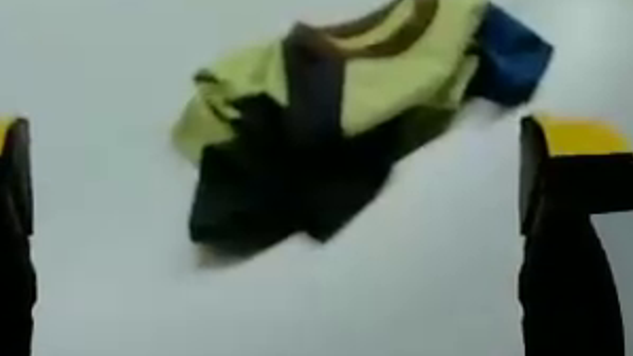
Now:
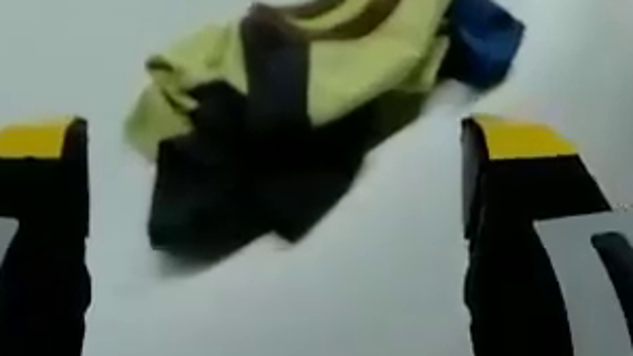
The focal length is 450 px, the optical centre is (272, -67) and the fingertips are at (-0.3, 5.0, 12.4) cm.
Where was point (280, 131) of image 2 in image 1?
[315, 141]
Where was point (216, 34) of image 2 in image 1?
[260, 51]
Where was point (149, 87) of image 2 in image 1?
[195, 98]
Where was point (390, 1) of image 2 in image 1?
[422, 22]
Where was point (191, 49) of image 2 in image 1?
[236, 64]
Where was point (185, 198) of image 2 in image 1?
[223, 199]
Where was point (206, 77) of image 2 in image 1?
[249, 89]
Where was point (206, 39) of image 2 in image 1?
[250, 55]
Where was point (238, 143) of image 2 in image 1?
[275, 151]
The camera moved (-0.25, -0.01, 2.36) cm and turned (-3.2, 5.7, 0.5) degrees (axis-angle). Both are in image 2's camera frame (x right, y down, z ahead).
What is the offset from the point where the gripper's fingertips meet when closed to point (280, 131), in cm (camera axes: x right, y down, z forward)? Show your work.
In image 1: (315, 141)
Lens distortion: too large to triangulate
Estimated depth ~ 21.3 cm
Right of the camera ~ 0.4 cm
Down from the camera ~ 10.1 cm
Offset = (right, down, depth) - fingertips = (0.4, 10.1, 21.3) - (-0.3, 5.0, 12.4) = (0.7, 5.1, 8.9) cm
Between the fingers? no
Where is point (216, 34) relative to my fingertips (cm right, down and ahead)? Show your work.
In image 1: (260, 51)
Lens distortion: small
Corrected for the turn = (260, 51) rotated by (3.2, -5.7, -0.5) degrees = (216, 26)
Shift in y = 26 - 34 = -8 px, too small to triangulate
Estimated depth ~ 27.0 cm
Right of the camera = (x - centre x) * depth / focal length = (216 - 272) * 27.0 / 450 = -3.4 cm
Down from the camera = (y - centre y) * depth / focal length = (34 - (-67)) * 27.0 / 450 = 6.1 cm
Offset = (right, down, depth) - fingertips = (-3.4, 6.1, 27.0) - (-0.3, 5.0, 12.4) = (-3.1, 1.1, 14.6) cm
Between the fingers? no
